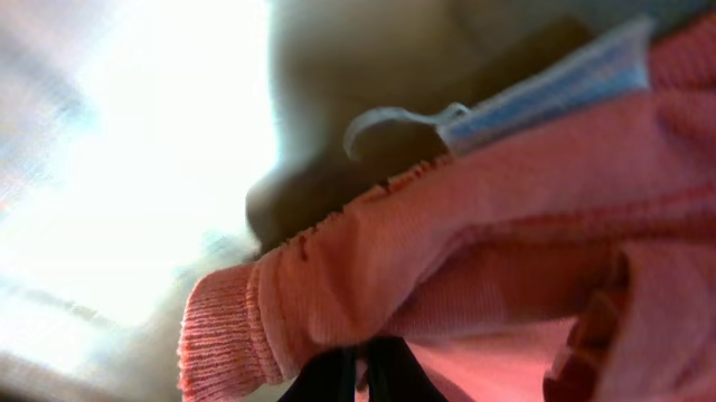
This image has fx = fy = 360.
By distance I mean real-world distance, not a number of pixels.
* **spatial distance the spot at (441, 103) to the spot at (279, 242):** 48 mm
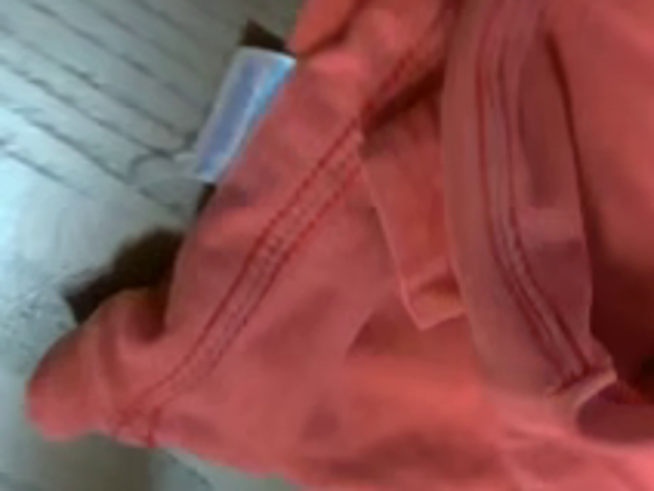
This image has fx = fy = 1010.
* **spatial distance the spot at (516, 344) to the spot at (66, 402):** 93 mm
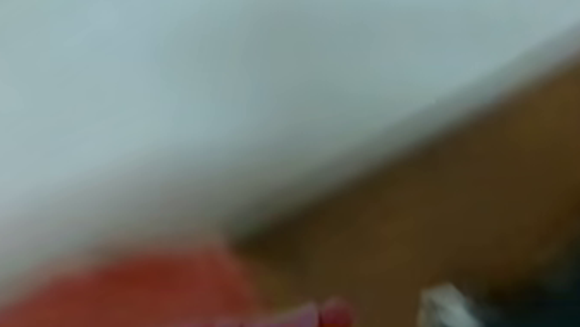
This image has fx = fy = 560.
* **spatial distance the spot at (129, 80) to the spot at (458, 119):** 369 mm
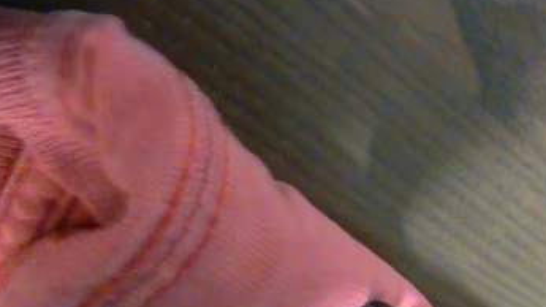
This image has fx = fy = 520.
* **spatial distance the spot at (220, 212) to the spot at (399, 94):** 40 mm
